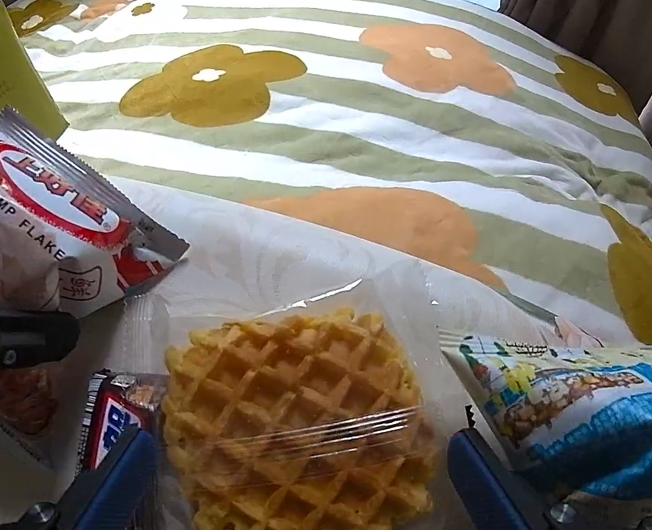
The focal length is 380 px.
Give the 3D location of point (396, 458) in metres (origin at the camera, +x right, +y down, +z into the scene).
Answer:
(0.021, 0.055, 0.098)

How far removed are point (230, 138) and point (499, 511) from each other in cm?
50.1

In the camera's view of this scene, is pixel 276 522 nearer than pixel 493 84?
Yes

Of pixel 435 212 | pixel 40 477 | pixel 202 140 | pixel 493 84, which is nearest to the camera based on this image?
pixel 40 477

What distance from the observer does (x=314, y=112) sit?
0.517 metres

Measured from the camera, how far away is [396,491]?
0.094m

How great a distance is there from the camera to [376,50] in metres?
0.608

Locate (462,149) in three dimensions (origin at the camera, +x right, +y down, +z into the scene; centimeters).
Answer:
(18.9, -16.5, 48.9)

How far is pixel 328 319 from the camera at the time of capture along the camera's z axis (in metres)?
0.119

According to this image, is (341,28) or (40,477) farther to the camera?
(341,28)

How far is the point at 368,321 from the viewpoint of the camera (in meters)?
0.122

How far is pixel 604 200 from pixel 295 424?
22.20 inches

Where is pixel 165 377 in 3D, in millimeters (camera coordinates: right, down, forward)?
(-62, 42, 131)

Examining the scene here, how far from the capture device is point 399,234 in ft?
1.096

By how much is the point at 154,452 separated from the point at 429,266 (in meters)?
0.136

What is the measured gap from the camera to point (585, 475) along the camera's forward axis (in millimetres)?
68

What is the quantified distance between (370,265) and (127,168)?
0.410 meters

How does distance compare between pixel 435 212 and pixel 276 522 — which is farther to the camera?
pixel 435 212

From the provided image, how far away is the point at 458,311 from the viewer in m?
0.152

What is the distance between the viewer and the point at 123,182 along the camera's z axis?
198mm

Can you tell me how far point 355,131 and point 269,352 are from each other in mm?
441

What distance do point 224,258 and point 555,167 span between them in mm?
519

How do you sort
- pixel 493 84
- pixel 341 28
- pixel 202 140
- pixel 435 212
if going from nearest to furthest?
pixel 435 212, pixel 202 140, pixel 493 84, pixel 341 28
